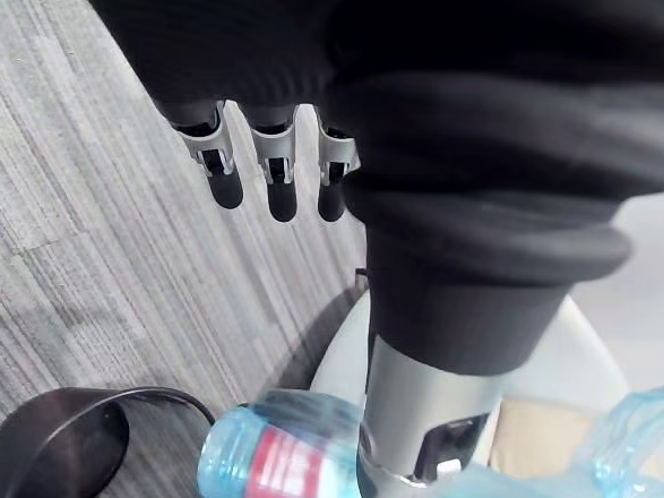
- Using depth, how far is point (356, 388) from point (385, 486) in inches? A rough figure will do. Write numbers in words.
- twenty-one inches
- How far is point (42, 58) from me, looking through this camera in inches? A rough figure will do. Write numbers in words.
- twenty-one inches
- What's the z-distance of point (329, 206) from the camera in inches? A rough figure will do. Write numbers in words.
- six inches
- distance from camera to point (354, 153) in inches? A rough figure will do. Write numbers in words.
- five inches
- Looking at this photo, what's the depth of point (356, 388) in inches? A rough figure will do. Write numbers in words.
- twenty-four inches
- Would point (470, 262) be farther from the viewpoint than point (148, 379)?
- no
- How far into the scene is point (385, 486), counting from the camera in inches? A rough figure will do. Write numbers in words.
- four inches
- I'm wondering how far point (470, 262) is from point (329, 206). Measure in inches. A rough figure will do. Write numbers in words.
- four inches
